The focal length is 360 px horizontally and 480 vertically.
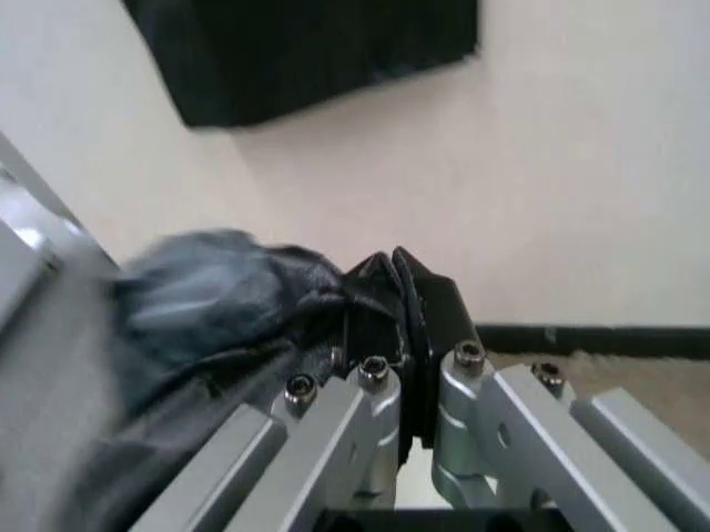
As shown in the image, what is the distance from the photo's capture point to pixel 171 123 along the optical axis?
1.426 feet

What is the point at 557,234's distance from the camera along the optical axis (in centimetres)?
40.5

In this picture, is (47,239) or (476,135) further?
(47,239)

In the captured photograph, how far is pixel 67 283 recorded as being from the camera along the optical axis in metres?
1.061

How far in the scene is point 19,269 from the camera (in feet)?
3.285

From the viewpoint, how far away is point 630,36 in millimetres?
267

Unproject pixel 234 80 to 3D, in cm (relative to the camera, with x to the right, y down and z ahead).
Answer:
(-10.7, -12.9, 32.5)

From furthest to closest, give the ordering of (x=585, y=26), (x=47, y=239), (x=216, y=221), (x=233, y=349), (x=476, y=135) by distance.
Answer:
1. (x=47, y=239)
2. (x=216, y=221)
3. (x=476, y=135)
4. (x=585, y=26)
5. (x=233, y=349)

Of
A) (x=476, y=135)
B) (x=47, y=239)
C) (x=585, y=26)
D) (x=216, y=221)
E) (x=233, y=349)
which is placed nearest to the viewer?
(x=233, y=349)

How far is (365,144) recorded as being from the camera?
0.398 meters

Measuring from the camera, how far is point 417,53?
0.909 feet

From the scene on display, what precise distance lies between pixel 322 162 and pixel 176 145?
0.191 m

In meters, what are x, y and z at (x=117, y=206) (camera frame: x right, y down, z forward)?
(-0.371, -0.074, 0.563)

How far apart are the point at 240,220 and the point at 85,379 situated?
0.624 m

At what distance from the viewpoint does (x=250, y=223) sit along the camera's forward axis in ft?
1.689

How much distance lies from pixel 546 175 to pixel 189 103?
0.361 meters

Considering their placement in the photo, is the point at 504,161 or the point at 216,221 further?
the point at 216,221

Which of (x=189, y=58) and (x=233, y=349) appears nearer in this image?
(x=233, y=349)

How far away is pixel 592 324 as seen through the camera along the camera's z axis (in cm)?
50.9

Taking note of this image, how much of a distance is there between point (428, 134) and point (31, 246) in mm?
1211

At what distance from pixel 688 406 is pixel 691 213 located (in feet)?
0.833

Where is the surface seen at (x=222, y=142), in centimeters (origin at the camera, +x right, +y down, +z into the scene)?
(-16.0, -11.8, 44.2)

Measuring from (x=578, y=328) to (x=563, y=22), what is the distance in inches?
14.58
